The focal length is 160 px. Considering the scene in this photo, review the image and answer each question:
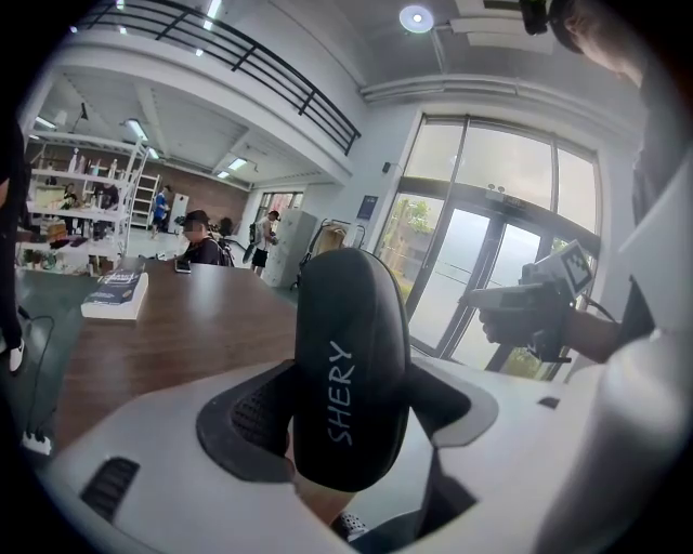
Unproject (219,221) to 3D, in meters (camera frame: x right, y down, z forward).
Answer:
(-4.733, -2.105, 4.837)

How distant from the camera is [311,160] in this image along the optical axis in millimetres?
2374

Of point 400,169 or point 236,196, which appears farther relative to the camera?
point 236,196

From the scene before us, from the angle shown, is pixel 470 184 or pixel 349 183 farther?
pixel 349 183

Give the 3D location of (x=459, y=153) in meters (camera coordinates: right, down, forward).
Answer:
(1.867, -2.156, 2.070)

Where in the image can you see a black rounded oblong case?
(353, 368)

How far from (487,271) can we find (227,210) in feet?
24.54

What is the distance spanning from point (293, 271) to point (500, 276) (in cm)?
376.7

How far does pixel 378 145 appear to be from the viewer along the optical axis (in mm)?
2699

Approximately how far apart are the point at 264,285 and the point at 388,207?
2.54 meters

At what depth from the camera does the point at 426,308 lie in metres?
2.42

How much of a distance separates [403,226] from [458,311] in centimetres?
164.9

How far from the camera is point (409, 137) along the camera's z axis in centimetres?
240.9

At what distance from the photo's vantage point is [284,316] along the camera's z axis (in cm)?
67.2

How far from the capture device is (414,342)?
8.103 ft

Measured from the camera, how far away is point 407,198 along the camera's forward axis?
2.67 metres

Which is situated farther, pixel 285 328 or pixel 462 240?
pixel 462 240

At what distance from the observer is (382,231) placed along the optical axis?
287.0cm
